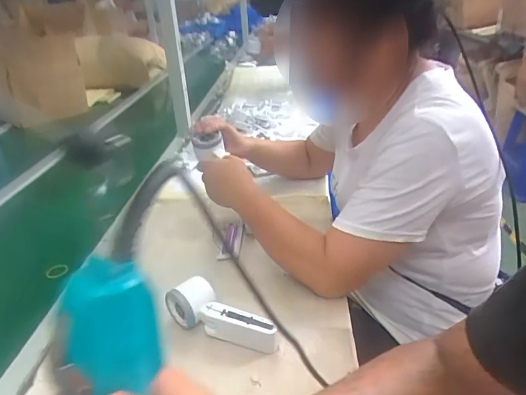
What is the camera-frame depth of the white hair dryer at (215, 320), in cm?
56.5
